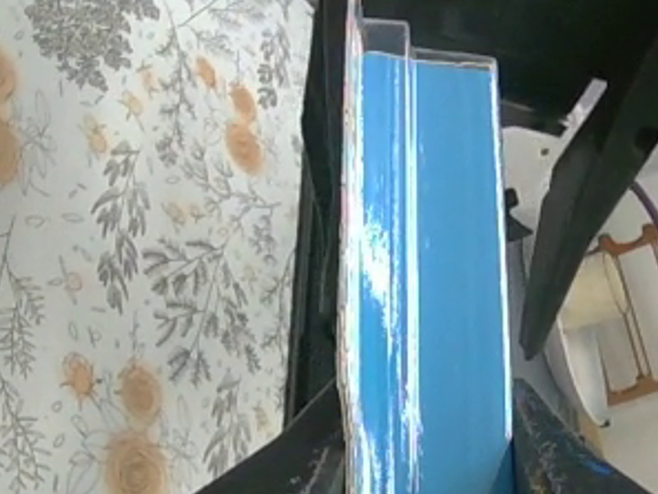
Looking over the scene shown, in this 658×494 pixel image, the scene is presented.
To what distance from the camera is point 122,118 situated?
1.690ft

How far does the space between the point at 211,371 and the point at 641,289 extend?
2.37 metres

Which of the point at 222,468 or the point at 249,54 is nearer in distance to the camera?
the point at 222,468

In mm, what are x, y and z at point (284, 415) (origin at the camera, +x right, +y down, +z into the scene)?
(-26, 105, 546)

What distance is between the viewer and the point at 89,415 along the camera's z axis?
418 millimetres

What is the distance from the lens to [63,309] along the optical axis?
1.405 ft

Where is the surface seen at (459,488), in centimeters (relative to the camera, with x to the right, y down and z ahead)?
(1.6, 3.0, 10.6)

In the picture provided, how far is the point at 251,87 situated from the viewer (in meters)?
0.65

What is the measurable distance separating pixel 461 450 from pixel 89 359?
0.35 meters

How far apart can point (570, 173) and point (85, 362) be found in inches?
10.18

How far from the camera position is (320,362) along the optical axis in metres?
0.60

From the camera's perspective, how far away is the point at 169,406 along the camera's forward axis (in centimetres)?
46.4

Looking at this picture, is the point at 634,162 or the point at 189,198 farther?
the point at 189,198

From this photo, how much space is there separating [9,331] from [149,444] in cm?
9.1

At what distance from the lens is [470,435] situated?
0.11 metres

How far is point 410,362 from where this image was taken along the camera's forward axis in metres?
0.11
